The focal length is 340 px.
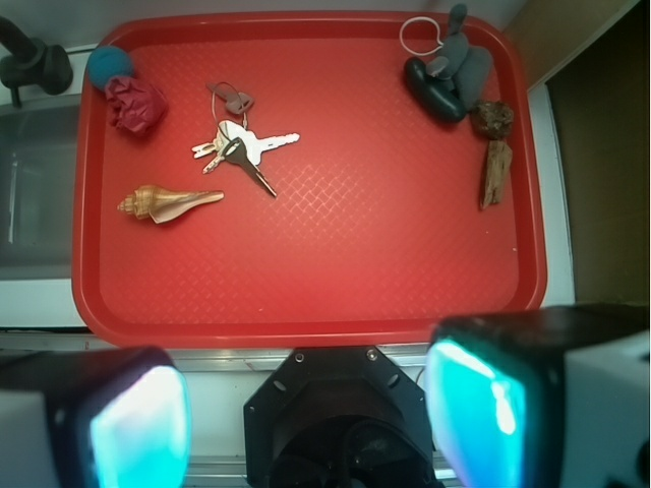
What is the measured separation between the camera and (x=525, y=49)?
0.961 ft

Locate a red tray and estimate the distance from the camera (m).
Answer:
[306, 295], 0.287 m

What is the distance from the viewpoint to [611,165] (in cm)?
25.7

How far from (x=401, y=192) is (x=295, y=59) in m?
0.158

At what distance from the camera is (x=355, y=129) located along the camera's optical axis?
0.989ft

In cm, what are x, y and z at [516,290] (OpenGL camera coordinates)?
(18.3, -3.7, -28.9)

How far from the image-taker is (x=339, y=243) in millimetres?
292

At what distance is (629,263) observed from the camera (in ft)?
0.808

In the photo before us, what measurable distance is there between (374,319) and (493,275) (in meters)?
0.113

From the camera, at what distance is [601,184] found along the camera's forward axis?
26.9 cm

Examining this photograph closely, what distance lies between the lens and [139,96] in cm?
26.4

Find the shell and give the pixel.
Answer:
(167, 202)

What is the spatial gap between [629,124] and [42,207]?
508mm

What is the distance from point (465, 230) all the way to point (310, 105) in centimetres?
17.9

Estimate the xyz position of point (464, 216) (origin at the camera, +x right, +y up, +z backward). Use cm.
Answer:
(13.8, 2.9, -29.6)

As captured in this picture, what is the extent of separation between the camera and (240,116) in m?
0.300
